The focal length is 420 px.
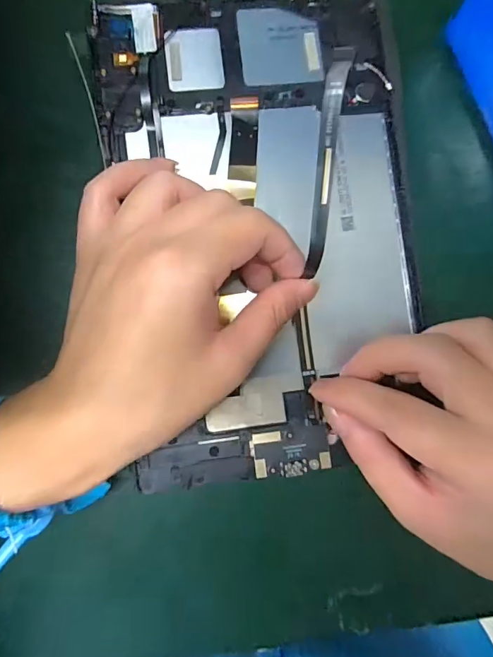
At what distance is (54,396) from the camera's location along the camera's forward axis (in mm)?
167

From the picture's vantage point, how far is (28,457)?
0.523ft

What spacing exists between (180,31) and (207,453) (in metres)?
0.21

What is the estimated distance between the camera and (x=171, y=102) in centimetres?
20.9

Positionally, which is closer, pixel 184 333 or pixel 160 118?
pixel 184 333

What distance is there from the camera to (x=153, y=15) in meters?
0.21

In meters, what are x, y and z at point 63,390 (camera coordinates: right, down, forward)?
(-0.071, 0.024, 0.166)

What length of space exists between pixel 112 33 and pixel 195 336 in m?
0.17

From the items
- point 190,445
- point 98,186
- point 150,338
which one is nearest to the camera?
point 150,338

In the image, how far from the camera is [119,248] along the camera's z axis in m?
0.16

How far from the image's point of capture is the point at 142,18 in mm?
207

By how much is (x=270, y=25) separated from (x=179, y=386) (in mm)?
191

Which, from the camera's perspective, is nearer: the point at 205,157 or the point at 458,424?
the point at 458,424

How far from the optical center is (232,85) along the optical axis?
0.21m

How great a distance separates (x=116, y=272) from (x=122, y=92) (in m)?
0.11

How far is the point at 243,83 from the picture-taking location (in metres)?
0.21

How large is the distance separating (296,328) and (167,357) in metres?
0.08

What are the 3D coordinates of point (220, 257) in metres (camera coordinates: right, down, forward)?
(-0.010, -0.026, 0.155)

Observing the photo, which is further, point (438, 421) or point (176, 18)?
point (176, 18)

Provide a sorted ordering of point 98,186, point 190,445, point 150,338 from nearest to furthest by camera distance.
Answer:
point 150,338
point 98,186
point 190,445

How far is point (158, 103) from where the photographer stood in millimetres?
207

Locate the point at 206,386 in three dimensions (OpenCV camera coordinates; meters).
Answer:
(-0.016, 0.022, 0.168)

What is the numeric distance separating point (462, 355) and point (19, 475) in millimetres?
177
